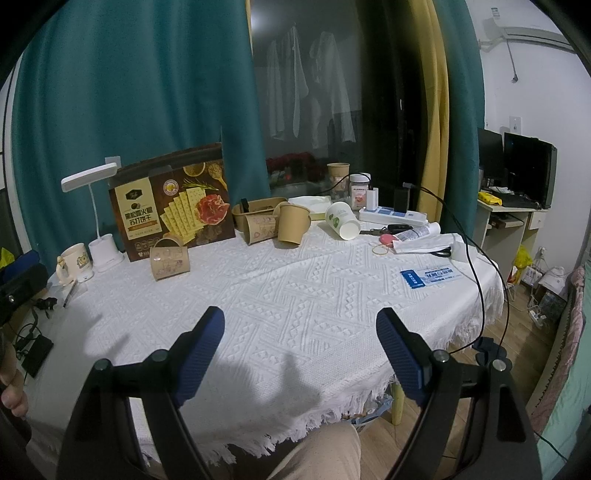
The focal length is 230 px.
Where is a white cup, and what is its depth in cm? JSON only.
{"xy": [341, 219], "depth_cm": 51.5}
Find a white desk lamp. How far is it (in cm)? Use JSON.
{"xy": [105, 254], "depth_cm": 49.5}
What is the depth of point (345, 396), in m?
0.226
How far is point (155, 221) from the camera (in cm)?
50.7
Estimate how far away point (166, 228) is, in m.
0.525
